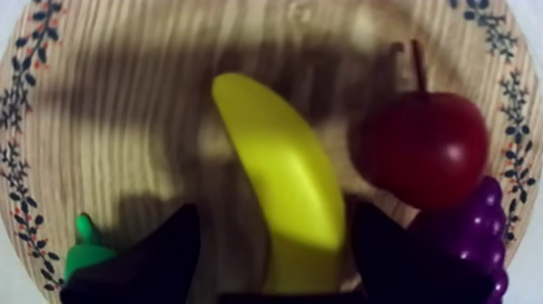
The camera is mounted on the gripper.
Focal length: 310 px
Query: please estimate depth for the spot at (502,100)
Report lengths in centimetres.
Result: 13.2 cm.
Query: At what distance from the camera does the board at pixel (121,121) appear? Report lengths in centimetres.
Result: 13.3 cm.
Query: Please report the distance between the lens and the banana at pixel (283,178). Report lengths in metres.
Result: 0.109 m.
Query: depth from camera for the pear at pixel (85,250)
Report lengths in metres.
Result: 0.126 m.
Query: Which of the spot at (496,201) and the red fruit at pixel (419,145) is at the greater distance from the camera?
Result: The spot at (496,201).
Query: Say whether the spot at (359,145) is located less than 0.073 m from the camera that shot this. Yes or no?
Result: No.
